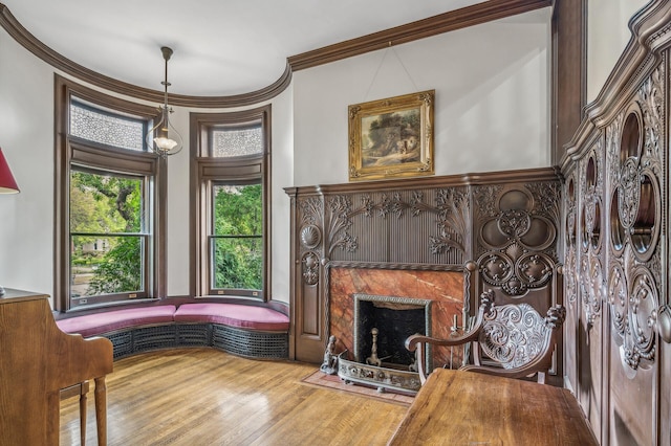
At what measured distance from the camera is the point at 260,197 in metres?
4.82

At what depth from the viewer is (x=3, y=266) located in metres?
3.24

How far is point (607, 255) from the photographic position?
138 cm

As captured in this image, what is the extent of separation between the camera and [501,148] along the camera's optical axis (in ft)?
10.2

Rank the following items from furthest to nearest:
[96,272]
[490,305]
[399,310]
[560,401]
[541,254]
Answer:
[96,272] → [399,310] → [541,254] → [490,305] → [560,401]

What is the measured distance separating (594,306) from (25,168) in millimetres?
4672

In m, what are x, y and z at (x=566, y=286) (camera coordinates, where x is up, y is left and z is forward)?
(-0.46, -1.66, 2.58)

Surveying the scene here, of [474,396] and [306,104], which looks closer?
[474,396]

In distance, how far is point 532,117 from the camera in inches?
118

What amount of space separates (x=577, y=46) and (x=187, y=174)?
4.50m

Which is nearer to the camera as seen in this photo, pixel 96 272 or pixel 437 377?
pixel 437 377

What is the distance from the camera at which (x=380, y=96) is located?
362 centimetres

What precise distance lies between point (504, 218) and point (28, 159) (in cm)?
451

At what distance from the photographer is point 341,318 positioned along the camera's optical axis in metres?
3.66

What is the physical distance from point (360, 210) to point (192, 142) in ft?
9.24

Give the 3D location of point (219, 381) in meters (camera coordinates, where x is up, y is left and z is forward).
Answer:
(-1.50, 1.09, 3.38)

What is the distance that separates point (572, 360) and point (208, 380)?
9.82 ft

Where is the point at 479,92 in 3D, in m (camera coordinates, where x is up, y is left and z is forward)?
(1.16, -1.28, 3.20)

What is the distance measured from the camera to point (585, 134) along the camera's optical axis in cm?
167

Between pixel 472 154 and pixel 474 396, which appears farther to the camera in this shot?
pixel 472 154

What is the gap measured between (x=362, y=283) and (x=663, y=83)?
289 cm

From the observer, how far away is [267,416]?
2.74 metres

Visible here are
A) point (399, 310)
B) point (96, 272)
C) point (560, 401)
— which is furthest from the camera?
point (96, 272)
